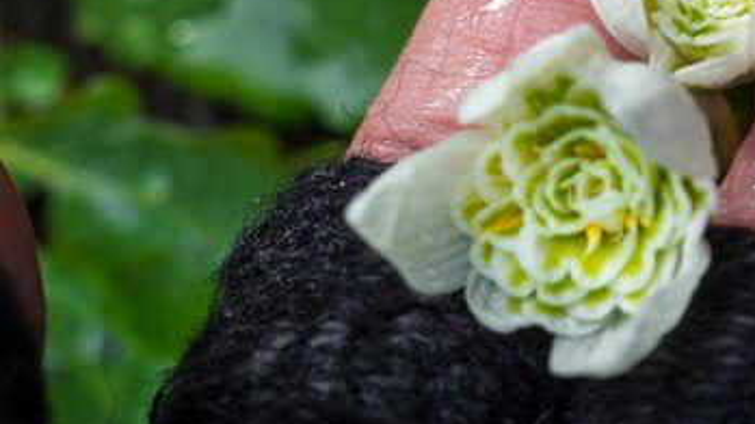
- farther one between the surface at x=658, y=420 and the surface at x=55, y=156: The surface at x=55, y=156
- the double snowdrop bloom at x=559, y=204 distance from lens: 15.3 cm
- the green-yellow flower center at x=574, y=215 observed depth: 15.3 cm
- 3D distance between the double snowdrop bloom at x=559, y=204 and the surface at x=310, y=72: 9.8 cm
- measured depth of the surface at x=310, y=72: 24.5 cm
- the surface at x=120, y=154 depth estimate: 24.0 cm
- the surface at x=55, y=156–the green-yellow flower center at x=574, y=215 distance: 10.4 cm
